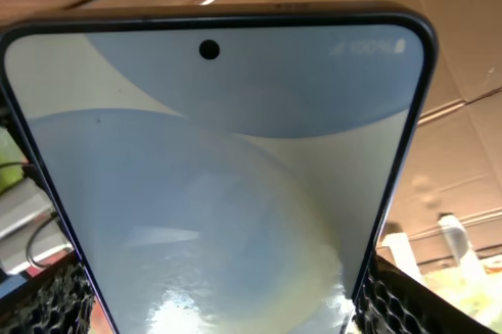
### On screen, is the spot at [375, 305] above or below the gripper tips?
Below.

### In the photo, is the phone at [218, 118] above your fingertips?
Yes.

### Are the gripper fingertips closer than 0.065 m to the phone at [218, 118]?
Yes.

